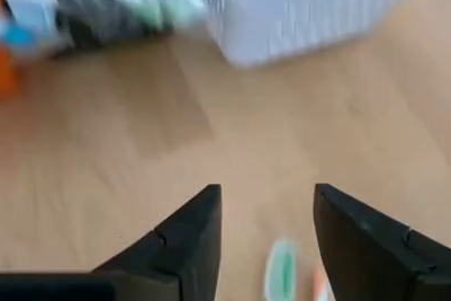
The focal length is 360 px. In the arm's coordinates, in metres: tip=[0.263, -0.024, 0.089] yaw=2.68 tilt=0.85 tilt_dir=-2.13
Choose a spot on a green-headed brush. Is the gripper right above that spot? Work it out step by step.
Green-headed brush: pixel (279, 275)
Going straight down, the gripper lands at: (231, 251)
Gap right in the picture ~ 0.025 m
Gap up in the picture ~ -0.011 m
Picture right, in the arm's axes = (cos(yaw), sin(yaw)) = (cos(2.68), sin(2.68)) = (-0.895, 0.445)
Picture up, in the arm's axes = (-sin(yaw), cos(yaw)) = (-0.445, -0.895)
Move = gap right * picture right + gap up * picture up = 0.025 * (-0.895, 0.445) + (-0.011) * (-0.445, -0.895) = (-0.017, 0.021) m
Goal = tip + move = (0.263, -0.024) + (-0.017, 0.021) = (0.246, -0.003) m
Distance to move = sqrt((-0.017)**2 + 0.021**2) = 0.027 m
Lined up (within 0.02 m)? 0.027 >= 0.02, so no
